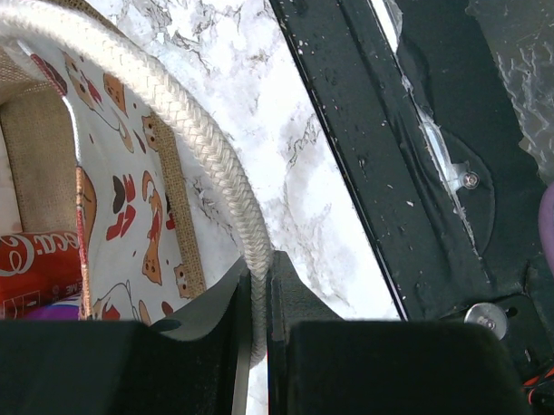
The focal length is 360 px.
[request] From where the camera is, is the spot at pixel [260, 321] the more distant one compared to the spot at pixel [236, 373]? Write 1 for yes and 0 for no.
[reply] 1
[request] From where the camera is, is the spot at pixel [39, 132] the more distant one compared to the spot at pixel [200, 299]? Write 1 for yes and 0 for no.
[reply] 1
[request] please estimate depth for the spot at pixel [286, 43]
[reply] Estimated at 25.9 cm.
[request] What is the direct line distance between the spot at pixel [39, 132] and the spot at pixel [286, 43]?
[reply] approx 19.4 cm
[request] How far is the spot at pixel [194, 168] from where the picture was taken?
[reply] Approximately 26.2 cm.
